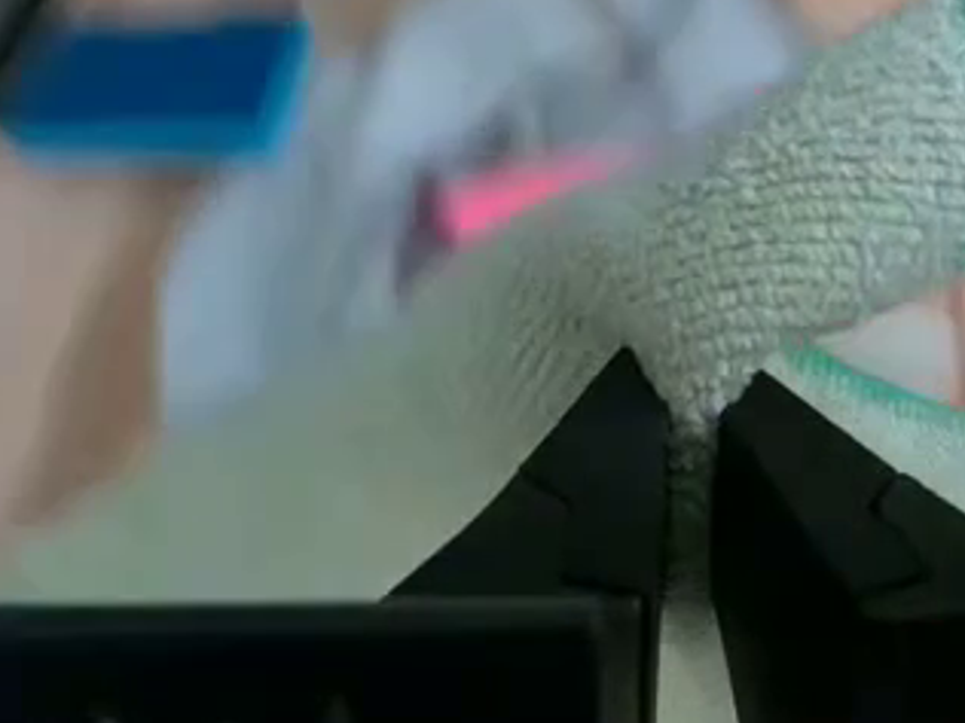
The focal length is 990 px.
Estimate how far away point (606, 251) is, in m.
0.101
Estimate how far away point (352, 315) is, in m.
0.326
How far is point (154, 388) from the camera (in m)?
0.330
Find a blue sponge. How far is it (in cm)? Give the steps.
Position in the image: (169, 93)
Endpoints: (3, 100), (293, 89)
Apparent size = sqrt((293 - 3)**2 + (100 - 89)**2) = 290 px
Real size ~ 11.4 cm
Distance = focal length * real size / apparent size = 990 * 11.4 / 290 = 38.9 cm
